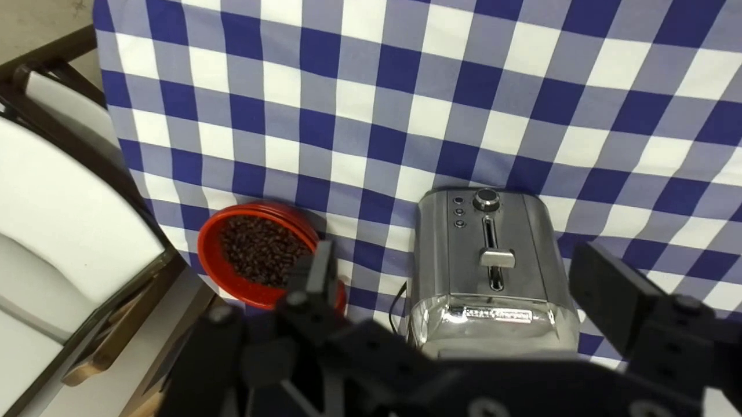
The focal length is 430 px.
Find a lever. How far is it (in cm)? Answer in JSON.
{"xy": [498, 259], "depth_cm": 36.5}
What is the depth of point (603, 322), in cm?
13.8
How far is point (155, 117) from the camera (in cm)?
50.6
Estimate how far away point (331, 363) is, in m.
0.10
